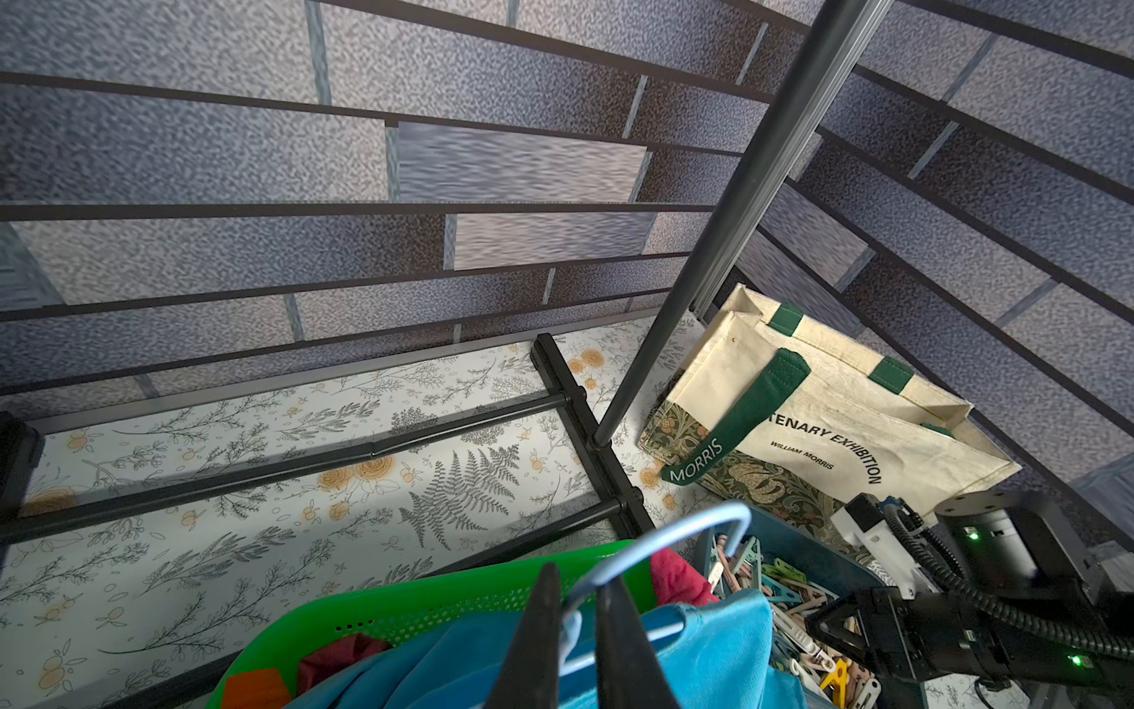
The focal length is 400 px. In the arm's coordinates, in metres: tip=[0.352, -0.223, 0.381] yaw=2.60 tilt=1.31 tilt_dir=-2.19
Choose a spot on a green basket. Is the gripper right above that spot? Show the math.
Green basket: pixel (396, 611)
Where the gripper would land: below the picture
Offset right in the picture ≈ -0.068 m
Offset up in the picture ≈ 0.065 m
Picture right, in the arm's axes = (cos(yaw), sin(yaw)) = (cos(2.60), sin(2.60)) = (-0.857, 0.516)
Picture up, in the arm's axes = (-sin(yaw), cos(yaw)) = (-0.516, -0.857)
Move = offset right * picture right + offset up * picture up = -0.068 * (-0.857, 0.516) + 0.065 * (-0.516, -0.857) = (0.025, -0.091) m
Target = tip + move = (0.352, -0.223) + (0.025, -0.091) = (0.377, -0.314) m
Length of the move = sqrt(0.025^2 + (-0.091)^2) = 0.094 m
Lined up (within 0.02 m)? 0.094 >= 0.02, so no
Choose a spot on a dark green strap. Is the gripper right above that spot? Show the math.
Dark green strap: pixel (785, 373)
Where the gripper would land: below the picture
Offset right in the picture ≈ 0.281 m
Offset up in the picture ≈ 0.272 m
Picture right, in the arm's axes = (cos(yaw), sin(yaw)) = (cos(2.60), sin(2.60)) = (-0.857, 0.516)
Picture up, in the arm's axes = (-sin(yaw), cos(yaw)) = (-0.516, -0.857)
Move = offset right * picture right + offset up * picture up = 0.281 * (-0.857, 0.516) + 0.272 * (-0.516, -0.857) = (-0.381, -0.088) m
Target = tip + move = (0.352, -0.223) + (-0.381, -0.088) = (-0.029, -0.311) m
Length of the move = sqrt((-0.381)^2 + (-0.088)^2) = 0.391 m
Lined up (within 0.02 m)? 0.391 >= 0.02, so no
